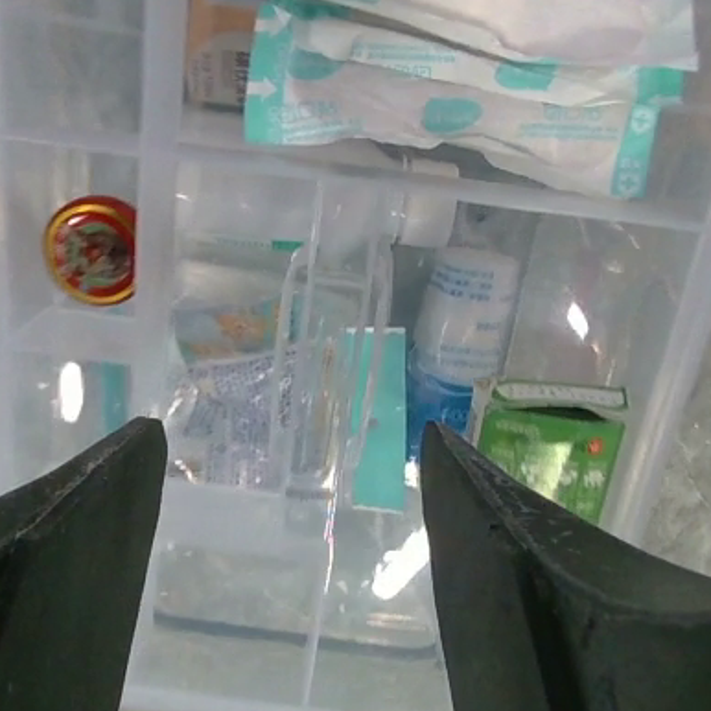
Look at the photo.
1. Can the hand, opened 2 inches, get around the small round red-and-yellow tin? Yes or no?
Yes.
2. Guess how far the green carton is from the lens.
Approximately 6.4 inches.
